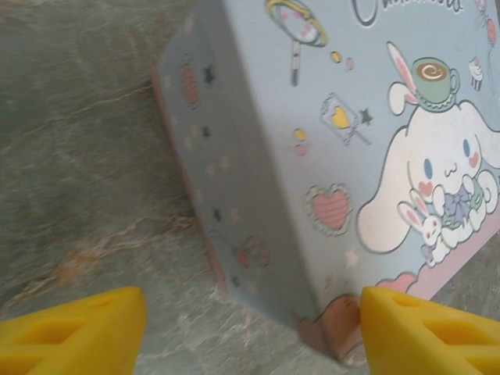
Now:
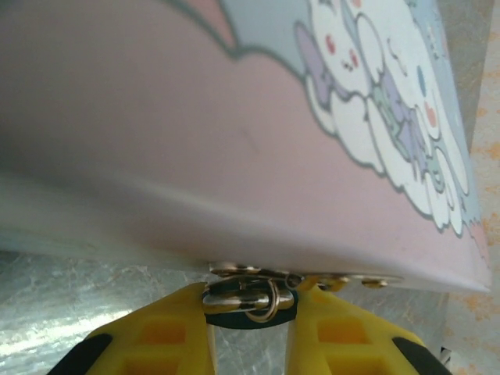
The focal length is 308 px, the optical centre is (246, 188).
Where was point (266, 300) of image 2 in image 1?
moved
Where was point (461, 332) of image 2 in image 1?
out of view
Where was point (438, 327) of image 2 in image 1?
out of view
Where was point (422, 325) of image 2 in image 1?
out of view
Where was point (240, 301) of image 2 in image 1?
moved
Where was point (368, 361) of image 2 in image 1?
on the gripper
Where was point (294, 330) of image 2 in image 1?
on the gripper
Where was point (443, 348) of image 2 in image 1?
out of view
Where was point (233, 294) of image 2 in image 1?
moved
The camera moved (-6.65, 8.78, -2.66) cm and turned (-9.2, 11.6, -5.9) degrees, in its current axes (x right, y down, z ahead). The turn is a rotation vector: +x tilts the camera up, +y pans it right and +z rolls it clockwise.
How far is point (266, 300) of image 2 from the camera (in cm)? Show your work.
In image 1: it moved, so can't triangulate
Depth ≈ 6.8 cm
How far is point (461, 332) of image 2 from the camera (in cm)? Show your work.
In image 1: out of view, so can't triangulate
Depth ≈ 57.6 cm
